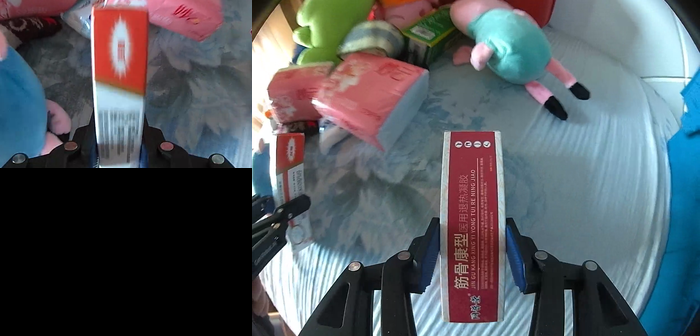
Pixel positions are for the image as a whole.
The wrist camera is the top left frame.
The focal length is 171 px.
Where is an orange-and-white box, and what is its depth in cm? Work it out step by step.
Location: (118, 77)
Edge pixels: (94, 106), (144, 106)
Span in pixels = 144 - 94 = 50 px
True span ~ 2.2 cm
Distance from the camera = focal length * true span / span in pixels = 171 * 2.2 / 50 = 7.5 cm
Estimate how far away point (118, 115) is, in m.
0.08
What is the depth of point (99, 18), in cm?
6.4
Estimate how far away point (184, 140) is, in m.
0.15
